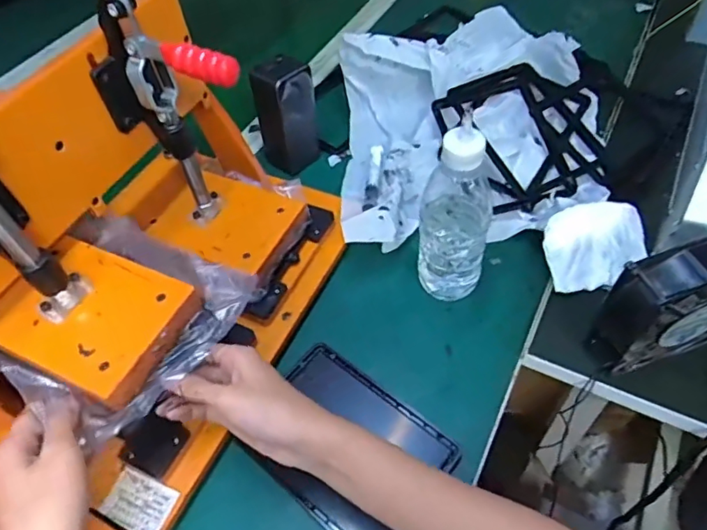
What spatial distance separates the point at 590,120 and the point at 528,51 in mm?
111

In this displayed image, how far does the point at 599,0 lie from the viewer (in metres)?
0.827

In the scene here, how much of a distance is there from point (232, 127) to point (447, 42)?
0.934ft

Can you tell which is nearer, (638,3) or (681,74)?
(681,74)

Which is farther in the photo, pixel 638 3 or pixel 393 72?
pixel 638 3

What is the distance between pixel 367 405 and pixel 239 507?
0.131 meters

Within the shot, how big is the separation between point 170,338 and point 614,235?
1.388 ft

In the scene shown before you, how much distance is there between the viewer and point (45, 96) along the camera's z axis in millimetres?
378

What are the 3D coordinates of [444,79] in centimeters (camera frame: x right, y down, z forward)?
(10.8, -22.0, 62.3)

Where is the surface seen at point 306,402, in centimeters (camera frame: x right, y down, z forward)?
(-3.3, 9.7, 37.2)

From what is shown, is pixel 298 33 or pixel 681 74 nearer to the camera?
pixel 681 74

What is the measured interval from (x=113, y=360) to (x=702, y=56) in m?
0.764

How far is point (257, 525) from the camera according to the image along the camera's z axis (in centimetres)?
40.9

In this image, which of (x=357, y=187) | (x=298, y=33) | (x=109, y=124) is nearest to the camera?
(x=109, y=124)

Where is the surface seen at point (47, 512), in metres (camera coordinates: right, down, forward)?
(-0.167, 0.135, 0.286)

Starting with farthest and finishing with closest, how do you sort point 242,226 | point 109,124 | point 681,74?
1. point 681,74
2. point 242,226
3. point 109,124

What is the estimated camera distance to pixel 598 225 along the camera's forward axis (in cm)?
51.7

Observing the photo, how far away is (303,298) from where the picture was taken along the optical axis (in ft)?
1.706

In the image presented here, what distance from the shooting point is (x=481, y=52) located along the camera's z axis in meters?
0.638

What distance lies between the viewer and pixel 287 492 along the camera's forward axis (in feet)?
1.385

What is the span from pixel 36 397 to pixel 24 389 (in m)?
0.015

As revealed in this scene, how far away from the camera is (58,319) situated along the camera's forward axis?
0.401 m

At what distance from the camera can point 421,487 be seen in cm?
34.5
